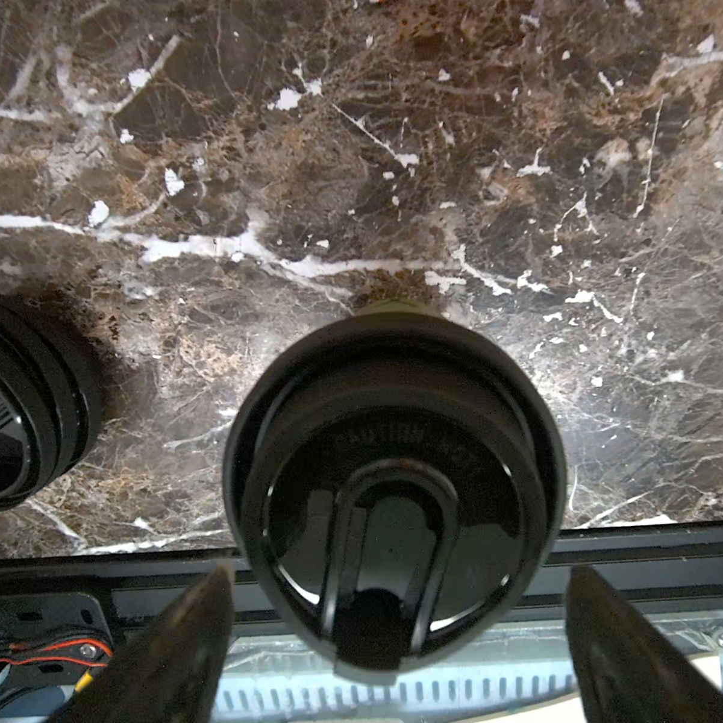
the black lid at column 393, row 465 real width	79 mm
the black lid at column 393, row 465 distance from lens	87 mm
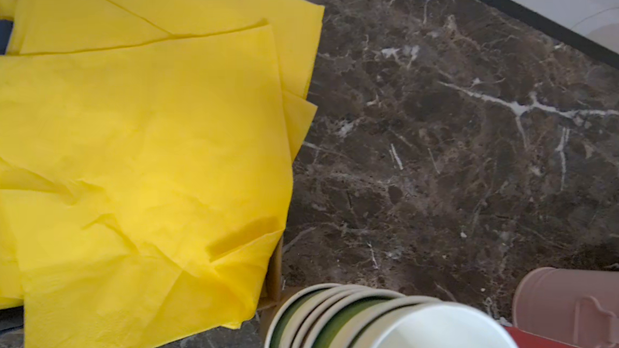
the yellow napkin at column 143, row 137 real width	192 mm
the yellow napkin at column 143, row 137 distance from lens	255 mm
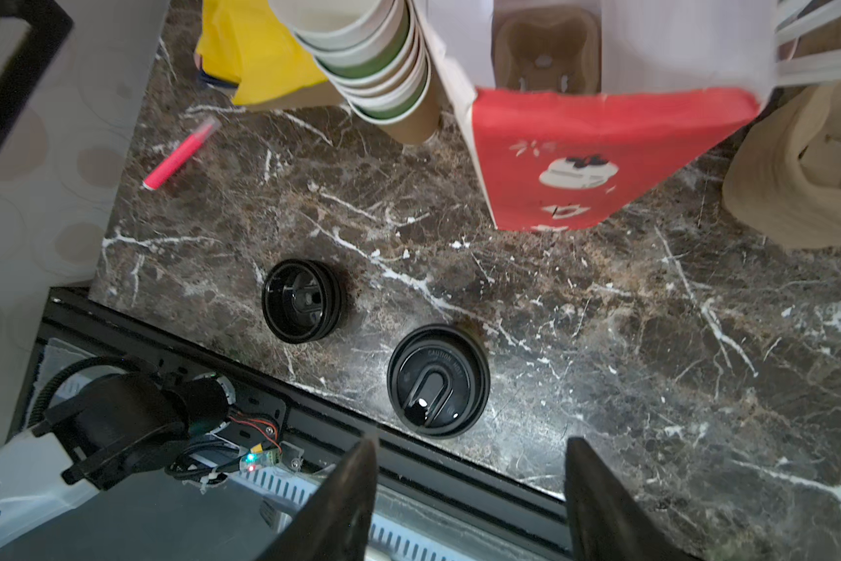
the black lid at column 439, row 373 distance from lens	268 mm
